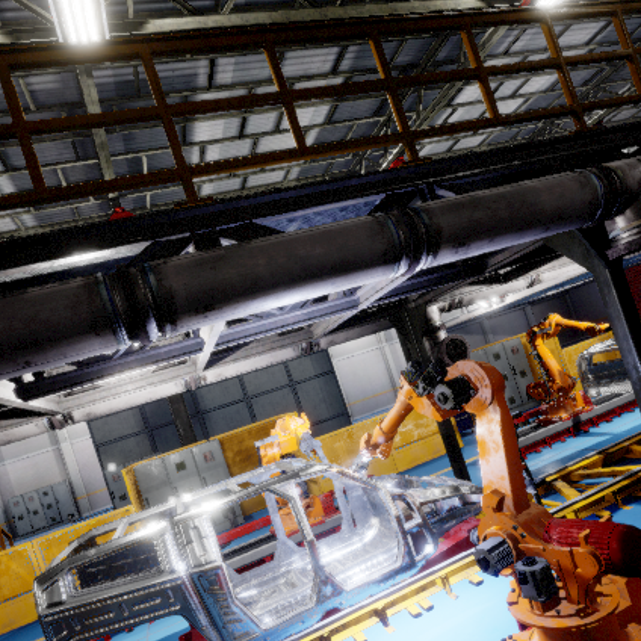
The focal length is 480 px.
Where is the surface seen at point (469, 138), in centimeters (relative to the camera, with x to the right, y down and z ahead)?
(510, -611, 1773)

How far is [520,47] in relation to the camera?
13.3 meters

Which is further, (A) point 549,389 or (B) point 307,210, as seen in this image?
(A) point 549,389

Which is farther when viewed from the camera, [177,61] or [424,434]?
[424,434]

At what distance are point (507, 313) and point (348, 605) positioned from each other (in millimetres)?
34400

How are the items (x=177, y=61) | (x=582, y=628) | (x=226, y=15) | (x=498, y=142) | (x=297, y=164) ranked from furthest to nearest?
(x=498, y=142) → (x=297, y=164) → (x=177, y=61) → (x=226, y=15) → (x=582, y=628)

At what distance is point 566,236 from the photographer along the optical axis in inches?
212

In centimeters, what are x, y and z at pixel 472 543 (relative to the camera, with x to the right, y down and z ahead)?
(178, 264, 543)

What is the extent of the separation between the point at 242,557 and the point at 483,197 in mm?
6405

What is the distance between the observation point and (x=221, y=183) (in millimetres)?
14741

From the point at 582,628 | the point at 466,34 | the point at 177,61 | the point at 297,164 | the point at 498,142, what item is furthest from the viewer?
the point at 498,142

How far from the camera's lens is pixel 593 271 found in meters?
5.06

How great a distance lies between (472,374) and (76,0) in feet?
20.1

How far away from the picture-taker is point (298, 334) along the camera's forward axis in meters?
8.03

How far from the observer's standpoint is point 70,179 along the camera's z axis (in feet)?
39.2

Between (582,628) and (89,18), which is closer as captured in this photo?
(582,628)

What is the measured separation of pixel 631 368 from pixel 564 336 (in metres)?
35.9

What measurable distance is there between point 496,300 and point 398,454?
697 inches

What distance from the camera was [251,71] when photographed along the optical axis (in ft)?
34.9

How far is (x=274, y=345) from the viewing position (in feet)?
25.9

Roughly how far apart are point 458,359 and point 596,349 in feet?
6.98

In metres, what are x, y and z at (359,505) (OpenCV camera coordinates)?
(0.54, 2.62, 6.51)

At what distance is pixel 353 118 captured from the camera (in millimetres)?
13797
